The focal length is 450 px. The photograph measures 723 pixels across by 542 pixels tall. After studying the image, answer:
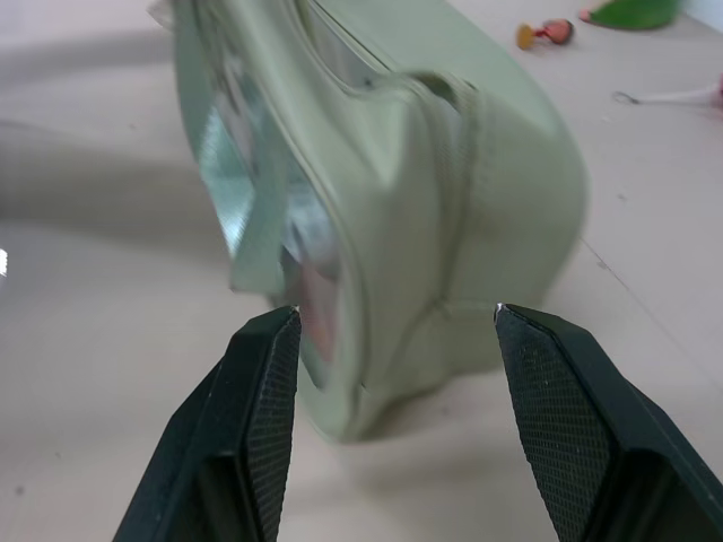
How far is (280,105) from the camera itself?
12.2 cm

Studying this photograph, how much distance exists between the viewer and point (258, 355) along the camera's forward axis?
7.4 cm

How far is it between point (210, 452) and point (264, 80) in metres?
0.10

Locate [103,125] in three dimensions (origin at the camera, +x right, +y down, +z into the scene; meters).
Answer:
(-0.199, -0.118, 0.353)

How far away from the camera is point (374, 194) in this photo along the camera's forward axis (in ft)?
0.36

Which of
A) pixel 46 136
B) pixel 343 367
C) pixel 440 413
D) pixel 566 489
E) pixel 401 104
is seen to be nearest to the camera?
pixel 566 489

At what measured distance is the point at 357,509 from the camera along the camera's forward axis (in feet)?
0.60

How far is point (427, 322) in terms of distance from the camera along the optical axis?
15.6cm

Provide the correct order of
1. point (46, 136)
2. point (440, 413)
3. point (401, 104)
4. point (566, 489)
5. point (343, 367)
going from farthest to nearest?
point (46, 136) → point (440, 413) → point (343, 367) → point (401, 104) → point (566, 489)

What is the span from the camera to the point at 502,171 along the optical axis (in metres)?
0.12

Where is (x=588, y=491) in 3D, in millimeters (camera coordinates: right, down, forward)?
(35, 32, 65)

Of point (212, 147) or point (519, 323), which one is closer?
point (519, 323)

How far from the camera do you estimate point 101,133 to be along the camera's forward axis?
34.6 cm

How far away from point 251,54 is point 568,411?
0.12 m

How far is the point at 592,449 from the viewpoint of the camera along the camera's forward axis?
0.212 ft

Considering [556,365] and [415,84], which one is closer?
[556,365]

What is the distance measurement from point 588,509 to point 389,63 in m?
0.11

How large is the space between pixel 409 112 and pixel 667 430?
0.275 ft

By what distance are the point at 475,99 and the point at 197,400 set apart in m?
0.10

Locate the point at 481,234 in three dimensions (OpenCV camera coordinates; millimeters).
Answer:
(39, -12, 134)

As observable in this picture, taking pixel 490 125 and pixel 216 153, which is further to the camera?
pixel 216 153

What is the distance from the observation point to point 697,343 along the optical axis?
0.812 feet

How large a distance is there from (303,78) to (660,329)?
24.7 cm
